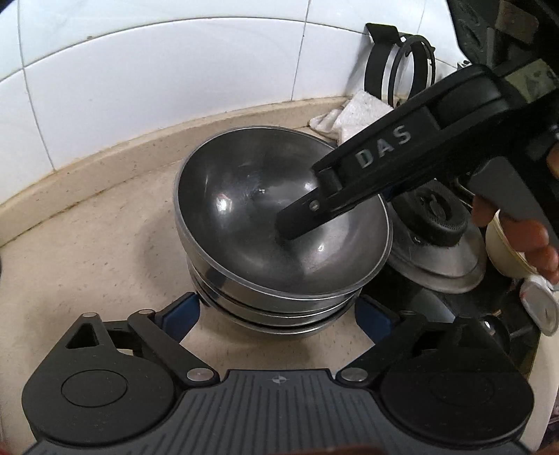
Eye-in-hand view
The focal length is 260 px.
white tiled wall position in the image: (140, 88)
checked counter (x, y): Not visible
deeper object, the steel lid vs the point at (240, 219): The steel lid
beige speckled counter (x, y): (87, 252)
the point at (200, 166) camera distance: 0.131 m
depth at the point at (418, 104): 0.062 m
